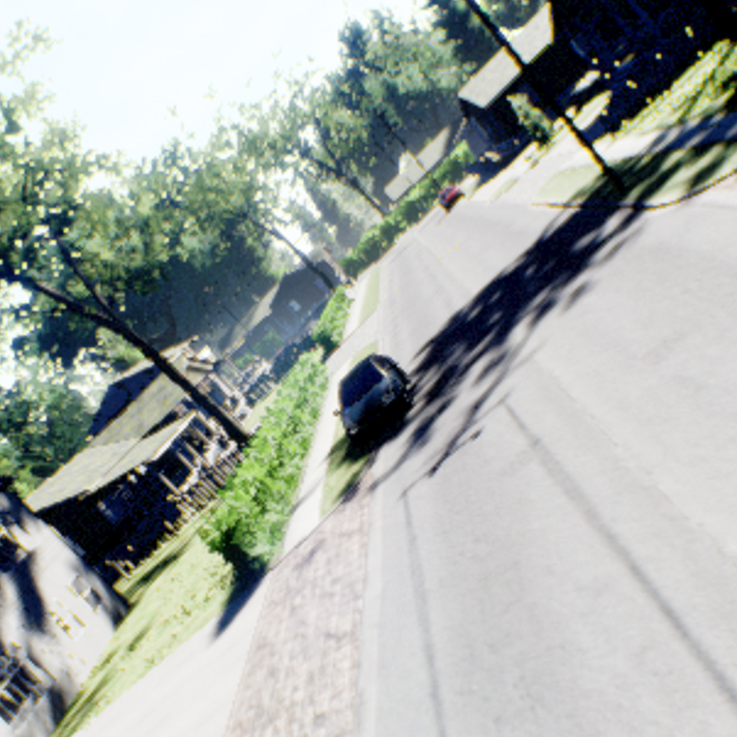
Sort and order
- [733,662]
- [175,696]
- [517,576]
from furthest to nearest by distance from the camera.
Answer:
[175,696] → [517,576] → [733,662]

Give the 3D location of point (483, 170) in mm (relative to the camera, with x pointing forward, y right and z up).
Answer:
(71369, 9592, 16618)

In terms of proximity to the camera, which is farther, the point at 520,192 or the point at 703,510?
the point at 520,192

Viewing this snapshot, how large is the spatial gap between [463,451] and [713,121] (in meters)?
12.9

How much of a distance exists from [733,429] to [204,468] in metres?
45.8

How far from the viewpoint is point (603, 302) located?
55.3 ft

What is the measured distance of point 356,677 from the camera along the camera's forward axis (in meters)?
10.8

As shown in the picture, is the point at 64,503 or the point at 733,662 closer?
the point at 733,662

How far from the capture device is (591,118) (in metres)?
46.1

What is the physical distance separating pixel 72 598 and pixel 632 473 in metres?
23.7

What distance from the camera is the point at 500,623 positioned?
9.32 meters

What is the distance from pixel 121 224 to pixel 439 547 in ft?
102

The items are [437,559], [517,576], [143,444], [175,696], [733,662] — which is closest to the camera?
[733,662]

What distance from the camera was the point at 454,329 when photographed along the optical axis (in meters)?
26.6

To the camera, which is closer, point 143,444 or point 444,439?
point 444,439

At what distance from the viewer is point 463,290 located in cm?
3151

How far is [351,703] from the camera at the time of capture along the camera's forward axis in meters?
10.3

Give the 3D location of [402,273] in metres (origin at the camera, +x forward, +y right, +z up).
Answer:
(58.09, 2.23, 6.52)

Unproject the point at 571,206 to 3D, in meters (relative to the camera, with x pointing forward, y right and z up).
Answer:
(28.61, 6.87, 5.36)

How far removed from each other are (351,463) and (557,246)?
9575 mm

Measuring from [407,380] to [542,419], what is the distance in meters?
10.9

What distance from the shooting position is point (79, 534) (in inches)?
1664

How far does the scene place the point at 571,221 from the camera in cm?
2661
